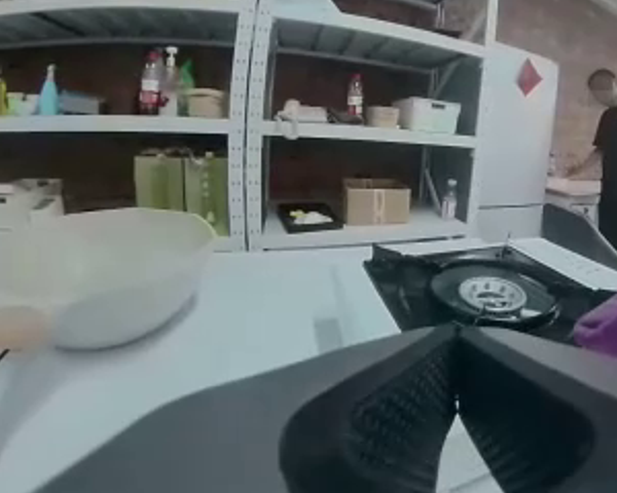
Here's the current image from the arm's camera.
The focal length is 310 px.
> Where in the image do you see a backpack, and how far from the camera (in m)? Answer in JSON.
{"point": null, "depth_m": null}
> How far from pixel (x=219, y=66) is pixel (x=583, y=206)? Use m. Answer in JSON.
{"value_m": 2.42}
> Say how far pixel (x=346, y=196) is from pixel (x=391, y=241). Use m. Answer in JSON.
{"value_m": 0.27}
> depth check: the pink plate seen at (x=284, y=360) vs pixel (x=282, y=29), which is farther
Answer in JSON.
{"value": null}
> Point to the stove, then give the depth in m. Answer in JSON.
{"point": [482, 286], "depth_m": 0.29}
